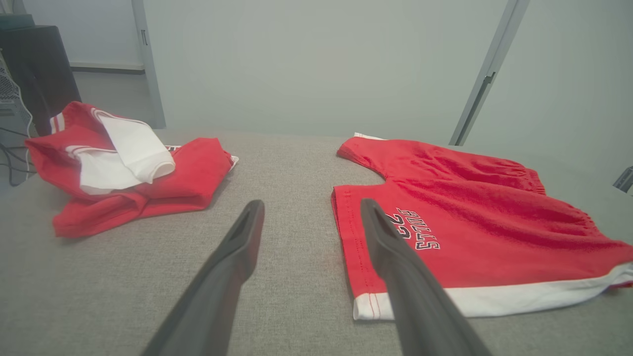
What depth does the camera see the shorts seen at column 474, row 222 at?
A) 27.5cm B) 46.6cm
A
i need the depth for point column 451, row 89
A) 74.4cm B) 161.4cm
A
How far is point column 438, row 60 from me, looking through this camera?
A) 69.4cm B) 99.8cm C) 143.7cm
A
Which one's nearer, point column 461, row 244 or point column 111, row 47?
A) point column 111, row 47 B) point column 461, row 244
B
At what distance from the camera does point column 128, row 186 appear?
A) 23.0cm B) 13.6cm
A
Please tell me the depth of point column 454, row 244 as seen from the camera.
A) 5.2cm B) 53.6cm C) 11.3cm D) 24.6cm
D
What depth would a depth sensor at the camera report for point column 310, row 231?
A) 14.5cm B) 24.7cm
B
